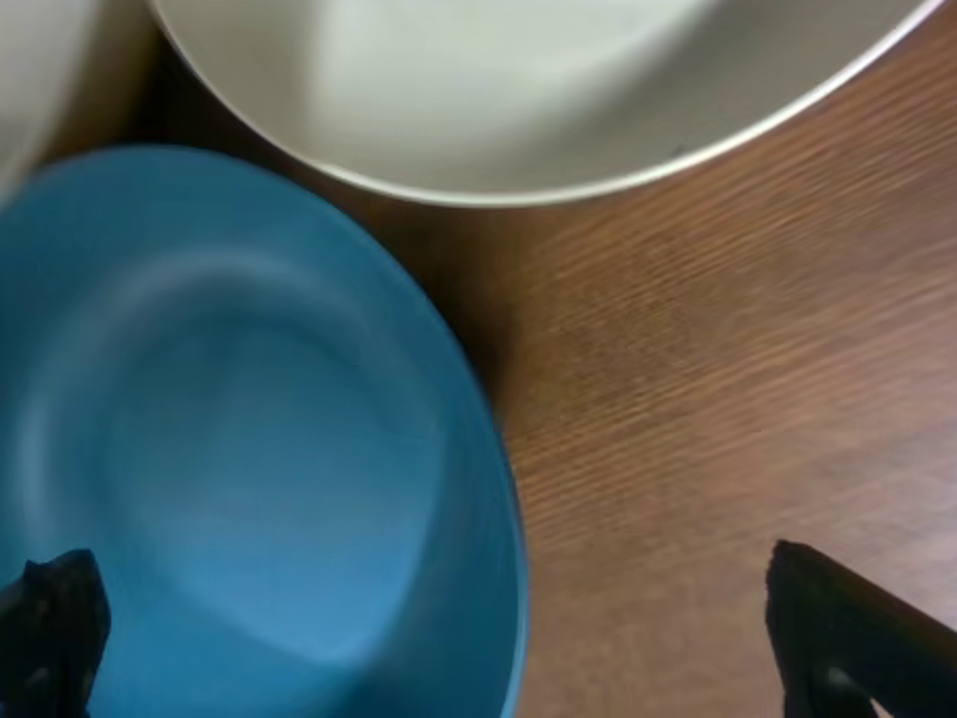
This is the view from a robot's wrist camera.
what's the side-to-side gap from the fingers to the white bowl seen at <475, 85>
I need it in mm. A rough figure will do. -> Around 15 millimetres right.
Up or down in my own frame, to aim at the white bowl seen at <475, 85>? -> Should be up.
